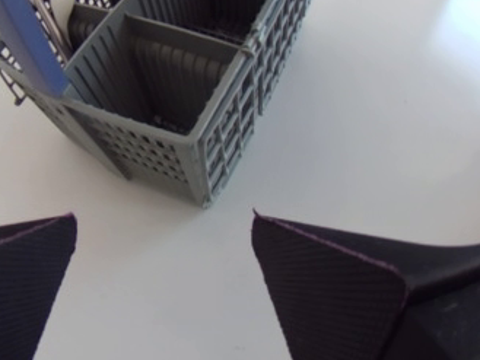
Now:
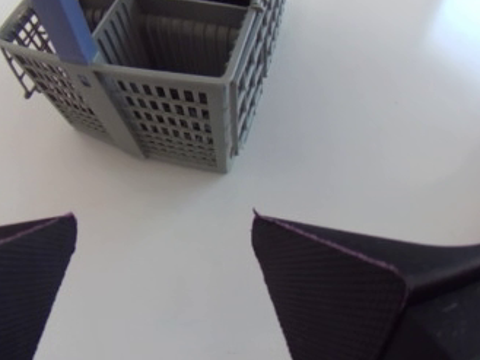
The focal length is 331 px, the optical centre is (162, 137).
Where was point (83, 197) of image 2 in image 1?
[78, 204]
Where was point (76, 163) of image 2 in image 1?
[73, 168]
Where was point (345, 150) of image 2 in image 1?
[354, 158]
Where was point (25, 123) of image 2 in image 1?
[18, 128]
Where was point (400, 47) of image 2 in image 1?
[410, 49]
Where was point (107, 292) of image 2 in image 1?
[104, 304]
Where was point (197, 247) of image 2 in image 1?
[199, 258]
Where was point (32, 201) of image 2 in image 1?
[27, 208]
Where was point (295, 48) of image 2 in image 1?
[303, 49]
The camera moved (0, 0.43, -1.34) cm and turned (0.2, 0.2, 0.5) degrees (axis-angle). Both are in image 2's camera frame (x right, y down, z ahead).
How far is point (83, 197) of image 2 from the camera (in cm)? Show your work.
Same point in image 1: (78, 204)
Lens distortion: small
Corrected for the turn = (78, 204) rotated by (-0.2, -0.2, -0.5) degrees = (77, 206)
Disparity in y = 206 - 197 = 9 px, too small to triangulate
Depth by eye ≈ 25.2 cm
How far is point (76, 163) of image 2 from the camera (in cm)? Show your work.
Same point in image 1: (73, 168)
Lens distortion: small
Corrected for the turn = (73, 168) rotated by (-0.2, -0.2, -0.5) degrees = (72, 170)
Disparity in y = 170 - 163 = 7 px, too small to triangulate
Depth by eye ≈ 26.7 cm
